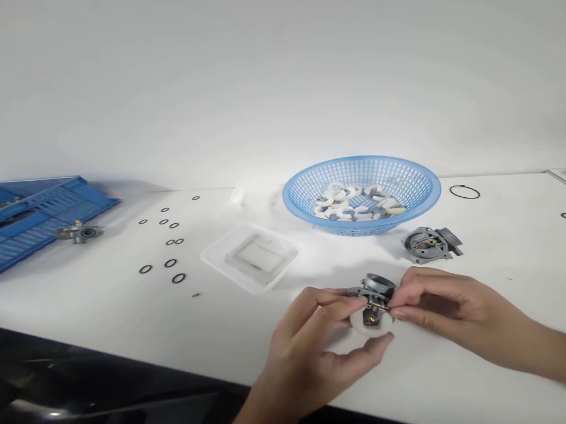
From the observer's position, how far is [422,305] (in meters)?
0.21

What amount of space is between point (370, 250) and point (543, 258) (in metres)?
0.27

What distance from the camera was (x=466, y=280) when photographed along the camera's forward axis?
0.529ft

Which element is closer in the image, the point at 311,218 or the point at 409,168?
the point at 311,218

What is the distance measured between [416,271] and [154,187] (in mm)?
952

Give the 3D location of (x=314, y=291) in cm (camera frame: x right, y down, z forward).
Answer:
(3.4, 11.3, 19.7)

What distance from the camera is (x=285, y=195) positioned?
359 mm

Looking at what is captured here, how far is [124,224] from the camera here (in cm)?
64.2

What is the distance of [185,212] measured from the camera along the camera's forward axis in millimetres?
596

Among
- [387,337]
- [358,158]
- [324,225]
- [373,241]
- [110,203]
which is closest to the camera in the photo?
[387,337]

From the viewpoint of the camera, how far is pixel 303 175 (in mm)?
419

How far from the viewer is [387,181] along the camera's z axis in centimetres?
40.2

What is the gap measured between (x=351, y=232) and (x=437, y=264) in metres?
0.14

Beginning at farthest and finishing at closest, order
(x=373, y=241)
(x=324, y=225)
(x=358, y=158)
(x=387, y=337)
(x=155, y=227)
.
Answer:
(x=155, y=227) → (x=358, y=158) → (x=373, y=241) → (x=324, y=225) → (x=387, y=337)

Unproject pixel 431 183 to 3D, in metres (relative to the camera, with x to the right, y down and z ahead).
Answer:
(0.248, -0.062, 0.272)

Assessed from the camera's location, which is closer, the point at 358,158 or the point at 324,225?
the point at 324,225

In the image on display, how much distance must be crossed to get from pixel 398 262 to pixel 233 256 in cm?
30.3

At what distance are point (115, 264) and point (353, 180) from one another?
60.9 cm

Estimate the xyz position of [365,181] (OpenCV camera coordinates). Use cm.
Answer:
(20.8, -10.1, 43.8)

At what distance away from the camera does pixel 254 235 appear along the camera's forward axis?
0.42m

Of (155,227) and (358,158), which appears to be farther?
(155,227)

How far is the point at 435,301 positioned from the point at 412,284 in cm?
8.7

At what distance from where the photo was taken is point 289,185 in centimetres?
38.7
